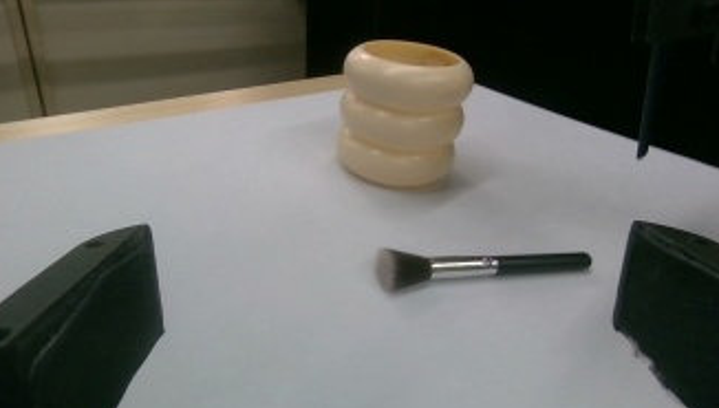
Out of the holder at (x=402, y=111) and the brush at (x=477, y=270), the one further from the camera is the holder.
Given pixel (x=389, y=252) and pixel (x=360, y=5), the farther one from the lens is pixel (x=360, y=5).
The picture puts pixel (x=673, y=263) at a depth of 7.2 cm.
Comparing pixel (x=495, y=378) and pixel (x=475, y=93), the smaller distance from the camera belongs to pixel (x=495, y=378).
Looking through the camera, pixel (x=62, y=378) is about 6.1 cm away.
